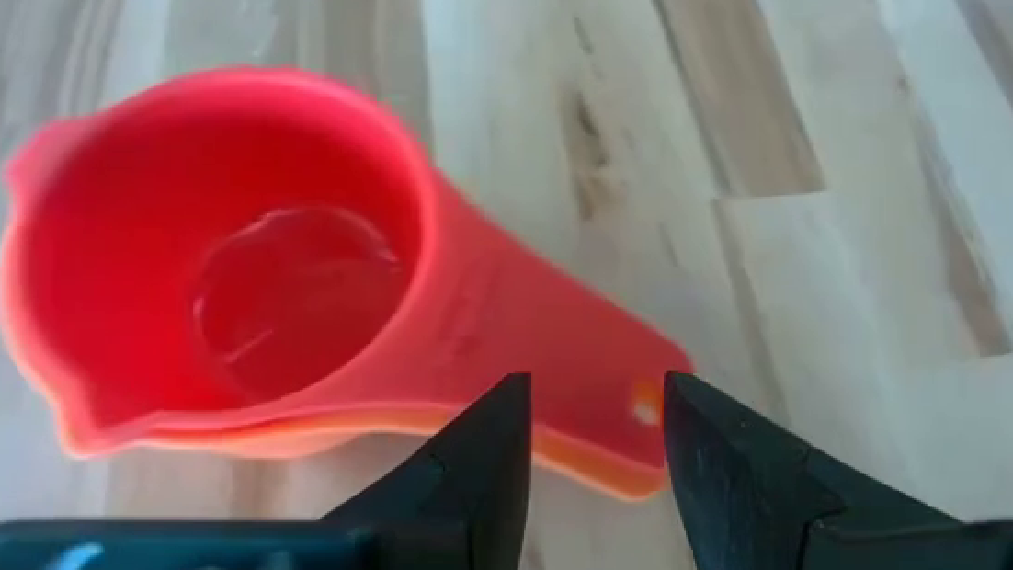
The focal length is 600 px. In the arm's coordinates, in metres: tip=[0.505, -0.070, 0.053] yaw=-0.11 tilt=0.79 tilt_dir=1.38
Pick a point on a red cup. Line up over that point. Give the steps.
Red cup: pixel (271, 300)
Spot straight below the gripper: (590, 428)
Offset right in the image ≈ -0.082 m
Offset up in the image ≈ 0.038 m
Image right, in the arm's axes = (cos(yaw), sin(yaw)) = (cos(-0.11), sin(-0.11)) = (0.994, -0.110)
Image up, in the arm's axes = (-sin(yaw), cos(yaw)) = (0.110, 0.994)
Move = offset right · image right + offset up · image up = -0.082 · (0.994, -0.110) + 0.038 · (0.110, 0.994) = (-0.077, 0.047) m
Goal = tip + move = (0.505, -0.070) + (-0.077, 0.047) = (0.428, -0.023) m
Length of the move = √((-0.077)² + 0.047²) = 0.090 m
Lined up to begin with (within 0.02 m)? 0.090 ≥ 0.02, so no
